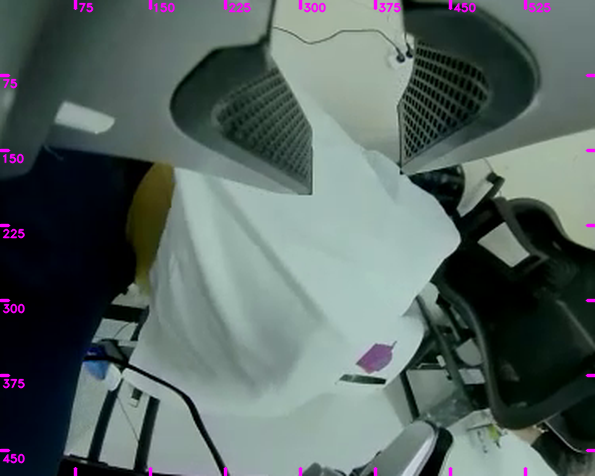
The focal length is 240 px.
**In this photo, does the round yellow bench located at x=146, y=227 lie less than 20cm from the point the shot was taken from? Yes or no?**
No.

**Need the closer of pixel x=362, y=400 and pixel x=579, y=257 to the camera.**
pixel x=579, y=257

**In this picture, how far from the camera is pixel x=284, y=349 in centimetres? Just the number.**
27.7

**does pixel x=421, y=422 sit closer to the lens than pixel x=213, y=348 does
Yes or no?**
Yes.

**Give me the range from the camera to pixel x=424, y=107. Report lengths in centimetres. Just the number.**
9.3

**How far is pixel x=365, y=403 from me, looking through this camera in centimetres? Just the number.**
114.4

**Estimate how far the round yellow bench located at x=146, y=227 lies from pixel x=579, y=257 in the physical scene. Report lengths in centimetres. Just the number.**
100.1

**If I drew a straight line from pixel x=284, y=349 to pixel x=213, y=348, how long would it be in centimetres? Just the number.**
9.7

